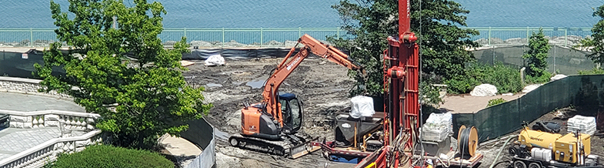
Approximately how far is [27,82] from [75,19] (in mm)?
12694

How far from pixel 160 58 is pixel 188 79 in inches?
792

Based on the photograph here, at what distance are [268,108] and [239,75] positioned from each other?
14.7 meters

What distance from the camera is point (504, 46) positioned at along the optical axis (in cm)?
7308

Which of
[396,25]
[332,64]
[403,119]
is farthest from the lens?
[332,64]

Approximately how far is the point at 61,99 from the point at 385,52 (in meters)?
14.7

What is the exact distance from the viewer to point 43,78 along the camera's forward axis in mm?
49705

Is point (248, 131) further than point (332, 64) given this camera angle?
No

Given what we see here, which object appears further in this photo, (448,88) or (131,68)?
(448,88)

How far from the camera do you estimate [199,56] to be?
244ft

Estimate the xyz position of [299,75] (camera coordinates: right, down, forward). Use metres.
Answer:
(-0.11, -0.42, 70.10)

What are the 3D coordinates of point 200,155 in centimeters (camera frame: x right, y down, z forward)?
(-363, 255, 4814)

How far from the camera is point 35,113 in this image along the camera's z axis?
52.6m

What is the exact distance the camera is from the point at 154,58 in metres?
48.3

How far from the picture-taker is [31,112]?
173ft

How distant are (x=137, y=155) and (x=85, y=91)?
312 cm

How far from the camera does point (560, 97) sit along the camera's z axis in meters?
60.6

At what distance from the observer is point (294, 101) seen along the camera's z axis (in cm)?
5614

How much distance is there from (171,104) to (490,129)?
14.5 m

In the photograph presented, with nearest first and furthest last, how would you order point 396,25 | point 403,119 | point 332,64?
point 403,119, point 396,25, point 332,64

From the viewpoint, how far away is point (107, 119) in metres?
48.9

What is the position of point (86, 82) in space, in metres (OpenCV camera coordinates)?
(-7.60, -0.06, 47.78)

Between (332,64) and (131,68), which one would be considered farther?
(332,64)
